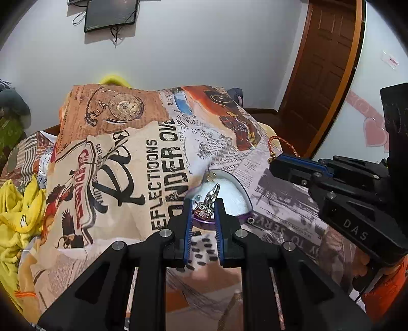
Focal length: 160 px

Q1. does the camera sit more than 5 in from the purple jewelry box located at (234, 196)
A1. Yes

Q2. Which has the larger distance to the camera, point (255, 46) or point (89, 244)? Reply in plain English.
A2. I think point (255, 46).

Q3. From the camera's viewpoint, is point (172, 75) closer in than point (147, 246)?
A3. No

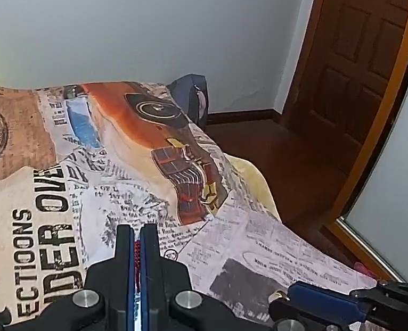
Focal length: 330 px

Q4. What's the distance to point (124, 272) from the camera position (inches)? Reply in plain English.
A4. The depth is 3.5 in.

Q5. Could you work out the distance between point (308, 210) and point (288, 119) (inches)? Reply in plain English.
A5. About 35.4 in.

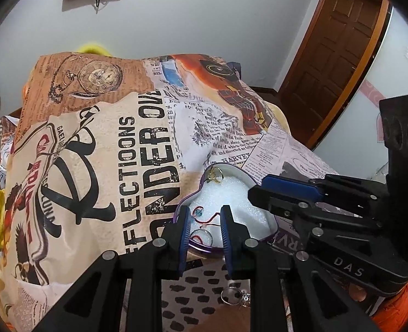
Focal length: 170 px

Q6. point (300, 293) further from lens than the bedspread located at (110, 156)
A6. No

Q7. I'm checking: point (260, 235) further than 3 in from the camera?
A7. Yes

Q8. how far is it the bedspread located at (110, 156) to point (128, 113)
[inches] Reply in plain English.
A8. It's about 3.0 in.

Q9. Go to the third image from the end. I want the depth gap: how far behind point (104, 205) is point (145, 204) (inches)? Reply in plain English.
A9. 1.5 in.

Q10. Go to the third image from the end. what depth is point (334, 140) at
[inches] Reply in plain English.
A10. Looks like 35.1 in.

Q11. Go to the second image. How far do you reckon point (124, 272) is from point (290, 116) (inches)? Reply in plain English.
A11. Estimated: 91.4 in.

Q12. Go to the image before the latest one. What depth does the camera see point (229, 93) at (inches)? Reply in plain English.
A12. Approximately 80.9 in.

